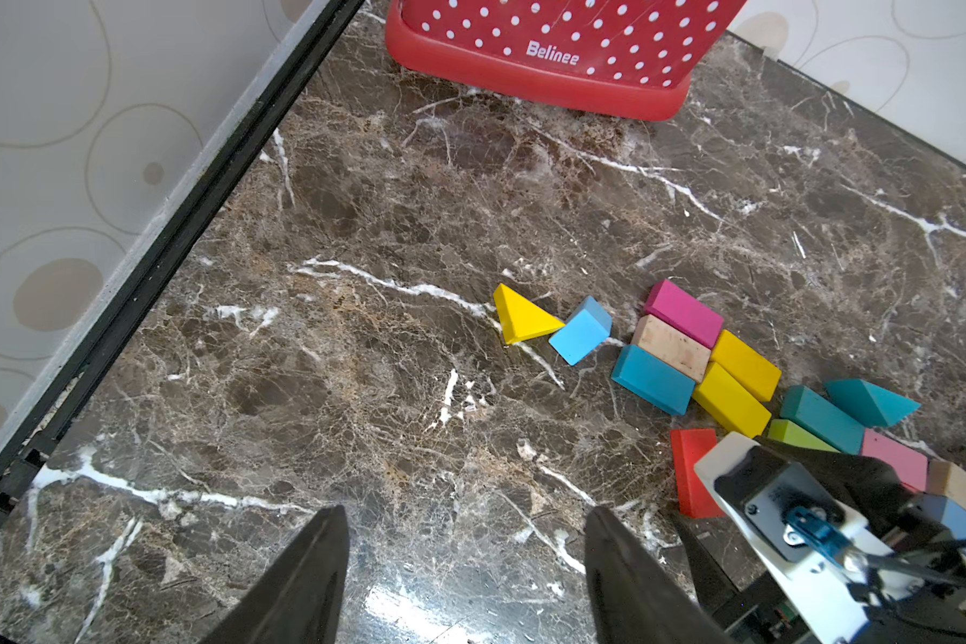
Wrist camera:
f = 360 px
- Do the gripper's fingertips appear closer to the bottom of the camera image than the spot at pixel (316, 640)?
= no
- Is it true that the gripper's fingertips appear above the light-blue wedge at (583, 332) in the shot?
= no
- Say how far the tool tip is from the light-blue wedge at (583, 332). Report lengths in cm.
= 21.6
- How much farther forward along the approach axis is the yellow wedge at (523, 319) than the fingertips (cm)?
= 17.9
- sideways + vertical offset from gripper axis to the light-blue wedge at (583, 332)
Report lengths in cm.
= 9.5 right, 4.7 down
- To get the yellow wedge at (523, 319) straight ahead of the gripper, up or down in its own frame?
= down
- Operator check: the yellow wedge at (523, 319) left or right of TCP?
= right
